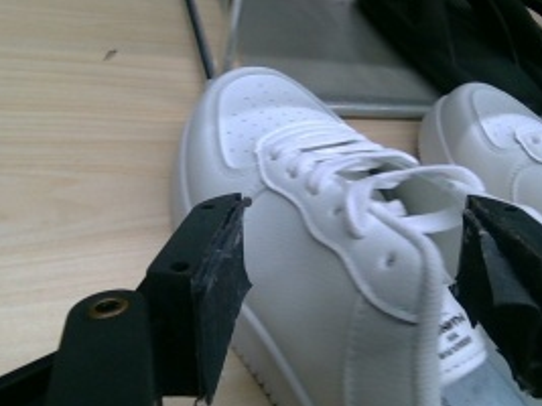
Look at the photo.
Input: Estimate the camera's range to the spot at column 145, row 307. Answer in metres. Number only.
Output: 0.070
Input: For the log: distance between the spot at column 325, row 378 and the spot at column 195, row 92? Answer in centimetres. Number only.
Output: 23.5
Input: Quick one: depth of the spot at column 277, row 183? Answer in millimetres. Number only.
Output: 178
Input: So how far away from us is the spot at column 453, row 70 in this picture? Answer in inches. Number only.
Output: 14.1
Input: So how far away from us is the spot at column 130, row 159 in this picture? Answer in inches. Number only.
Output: 10.5
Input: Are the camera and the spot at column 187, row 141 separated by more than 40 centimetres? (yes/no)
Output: No.
